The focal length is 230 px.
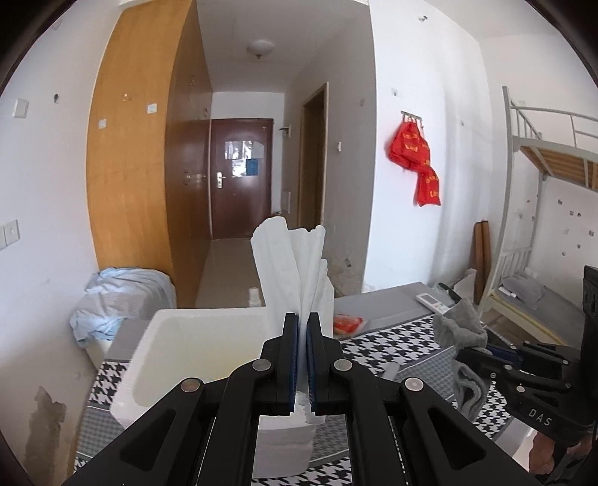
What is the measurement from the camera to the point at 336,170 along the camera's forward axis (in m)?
1.82

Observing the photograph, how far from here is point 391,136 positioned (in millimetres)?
1265

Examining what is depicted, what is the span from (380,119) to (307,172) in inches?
60.53

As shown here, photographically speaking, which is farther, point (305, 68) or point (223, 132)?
point (223, 132)

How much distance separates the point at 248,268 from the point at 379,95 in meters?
2.22

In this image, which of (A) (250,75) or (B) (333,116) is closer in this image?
(B) (333,116)

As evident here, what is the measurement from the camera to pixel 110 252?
110.1 cm

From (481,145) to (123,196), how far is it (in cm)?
296.5

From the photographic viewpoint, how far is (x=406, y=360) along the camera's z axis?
0.39 metres

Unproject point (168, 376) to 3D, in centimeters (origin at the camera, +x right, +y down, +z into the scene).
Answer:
(-15.8, 13.9, 21.6)

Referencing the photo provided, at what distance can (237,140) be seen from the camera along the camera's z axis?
3.27m

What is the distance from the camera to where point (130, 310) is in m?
0.85

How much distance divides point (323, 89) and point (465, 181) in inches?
63.81

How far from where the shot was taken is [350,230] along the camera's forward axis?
1716mm

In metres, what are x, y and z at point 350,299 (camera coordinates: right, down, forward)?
(0.140, 0.108, 0.626)

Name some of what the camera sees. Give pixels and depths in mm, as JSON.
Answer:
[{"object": "white foam box", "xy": [179, 355], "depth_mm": 257}, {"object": "sock", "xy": [461, 329], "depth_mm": 148}]

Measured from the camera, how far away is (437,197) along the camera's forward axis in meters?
1.43
